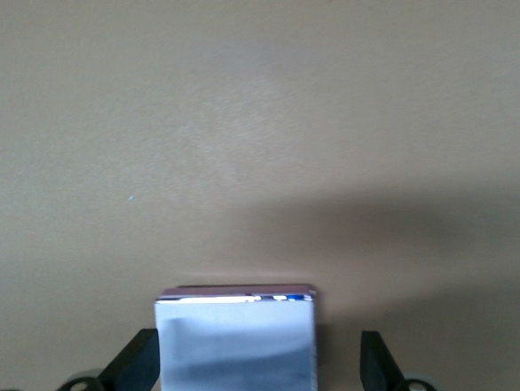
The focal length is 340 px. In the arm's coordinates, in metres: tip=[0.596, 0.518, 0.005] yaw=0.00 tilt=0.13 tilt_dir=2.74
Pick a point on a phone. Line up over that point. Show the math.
Phone: at (237, 360)
Where the gripper would land: (263, 339)
Offset right in the picture ≈ -0.011 m
Offset up in the picture ≈ -0.006 m
Picture right, in the arm's axes = (cos(yaw), sin(yaw)) = (cos(0.00), sin(0.00)) = (1.000, 0.000)
Picture up, in the arm's axes = (-sin(yaw), cos(yaw)) = (0.000, 1.000)
Move = offset right × picture right + offset up × picture up = -0.011 × (1.000, 0.000) + (-0.006) × (0.000, 1.000) = (-0.011, -0.006) m
Goal = tip + move = (0.596, 0.518) + (-0.011, -0.006) = (0.585, 0.512) m
Length of the move = √((-0.011)² + (-0.006)²) = 0.013 m
Lined up already (within 0.02 m)? 0.013 < 0.02, so yes
